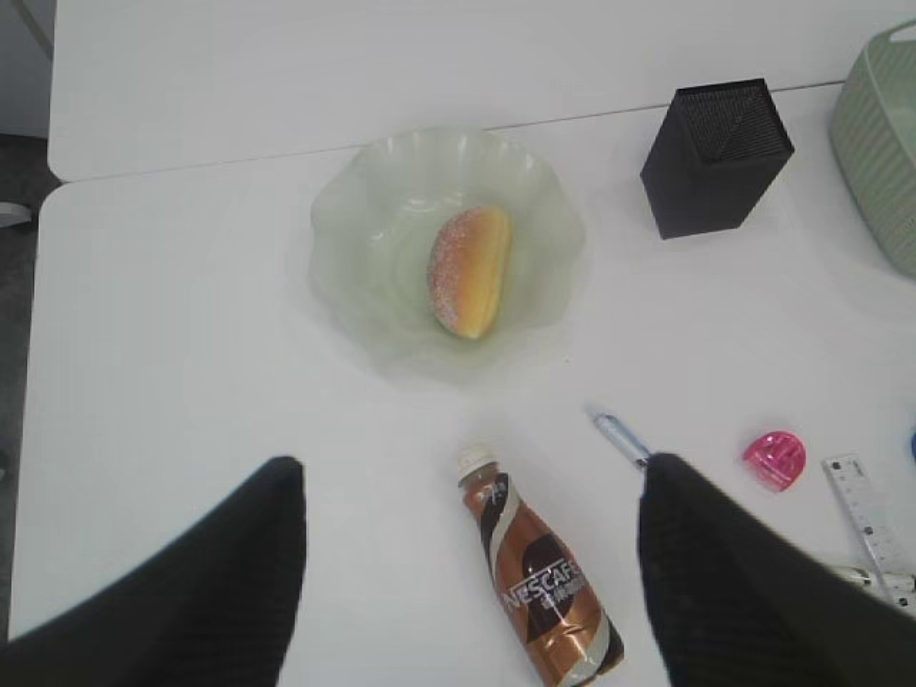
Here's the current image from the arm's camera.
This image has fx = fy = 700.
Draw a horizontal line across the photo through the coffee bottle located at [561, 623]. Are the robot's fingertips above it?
Yes.
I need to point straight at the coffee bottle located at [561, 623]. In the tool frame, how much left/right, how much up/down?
Move the gripper 6.0 centimetres to the right and 26.3 centimetres down.
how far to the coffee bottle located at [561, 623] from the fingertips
Close to 36.4 centimetres.
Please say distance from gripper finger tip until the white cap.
About 38.7 centimetres.
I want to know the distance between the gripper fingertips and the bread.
About 42.7 centimetres from the bread.
